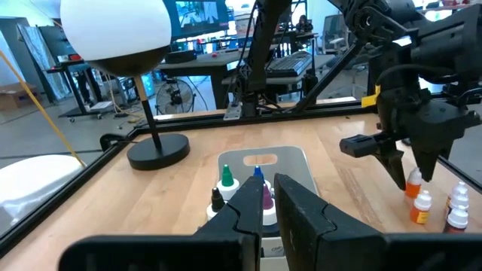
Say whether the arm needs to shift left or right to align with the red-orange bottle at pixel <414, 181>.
right
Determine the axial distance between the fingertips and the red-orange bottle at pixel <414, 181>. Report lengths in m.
about 0.231 m
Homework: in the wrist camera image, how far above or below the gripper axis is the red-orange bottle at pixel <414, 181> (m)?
down 0.133 m
